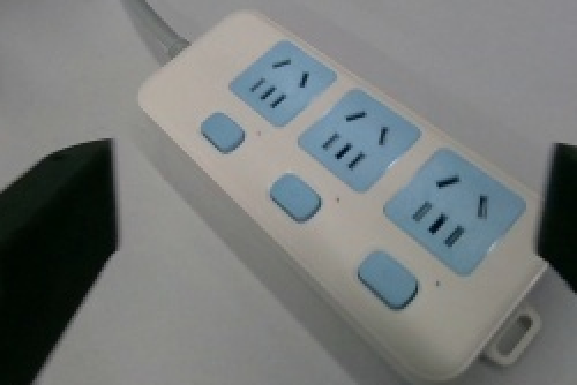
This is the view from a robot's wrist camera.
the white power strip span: 6.8 in
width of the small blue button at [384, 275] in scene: 0.5 in
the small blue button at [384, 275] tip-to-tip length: 0.7 in
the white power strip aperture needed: 2.8 in
